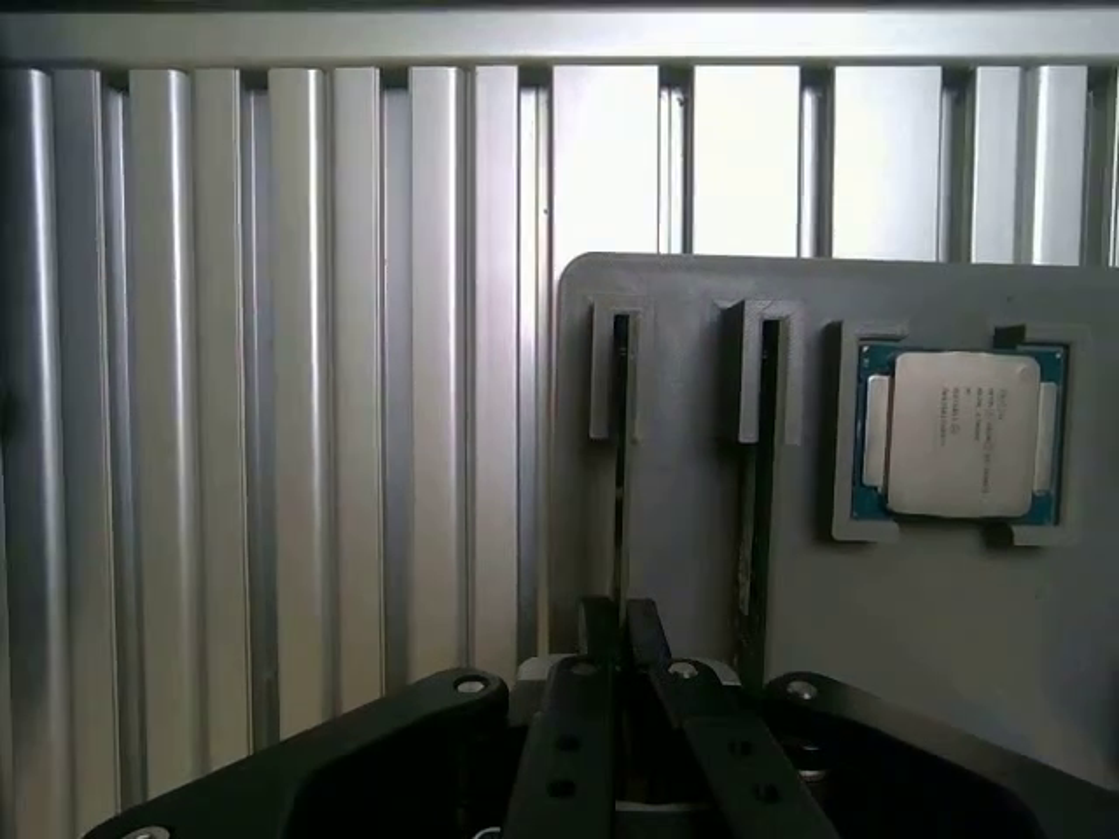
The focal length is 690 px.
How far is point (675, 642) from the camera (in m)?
0.191
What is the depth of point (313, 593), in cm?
19.9
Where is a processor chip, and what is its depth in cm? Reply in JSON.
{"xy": [962, 406], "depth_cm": 17.3}
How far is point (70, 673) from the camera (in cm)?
20.2
